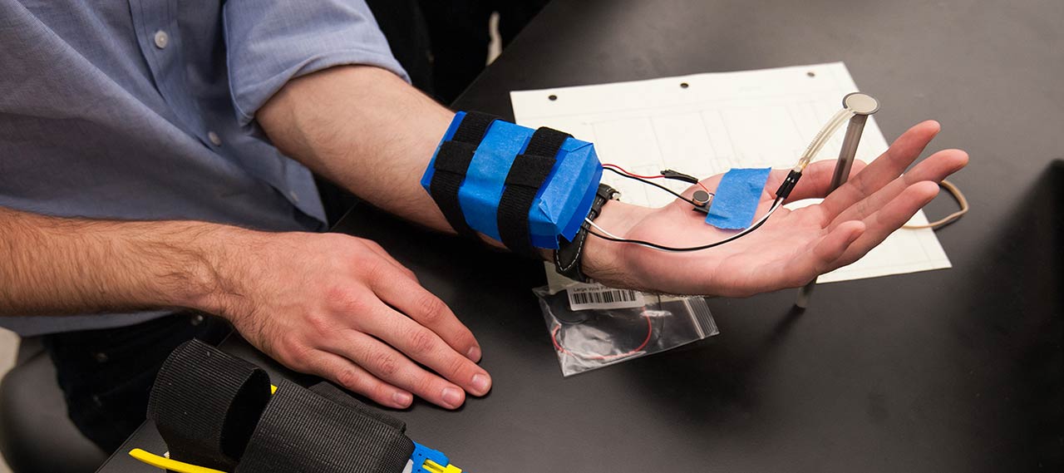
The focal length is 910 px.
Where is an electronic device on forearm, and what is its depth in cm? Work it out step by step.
Pixel: (568, 185)
Edge pixels: (421, 185), (798, 179)
Size in the image = √((798 - 421)² + (185 - 179)²) = 377 px
Physical size ≈ 21.6 cm
Distance = focal length · physical size / size in the image = 910 · 21.6 / 377 = 52.1 cm
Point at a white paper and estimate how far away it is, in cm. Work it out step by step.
Pixel: (724, 136)
Edge pixels: (513, 91), (944, 251)
Size in the image = √((944 - 513)² + (251 - 91)²) = 460 px
Physical size ≈ 32.1 cm
Distance = focal length · physical size / size in the image = 910 · 32.1 / 460 = 63.5 cm
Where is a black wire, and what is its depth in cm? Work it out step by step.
Pixel: (687, 248)
Edge pixels: (589, 233), (766, 220)
Size in the image = √((766 - 589)² + (233 - 220)²) = 177 px
Physical size ≈ 9.8 cm
Distance = focal length · physical size / size in the image = 910 · 9.8 / 177 = 50.4 cm
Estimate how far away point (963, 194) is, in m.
0.591
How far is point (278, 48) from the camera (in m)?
0.585
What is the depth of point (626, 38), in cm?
69.9
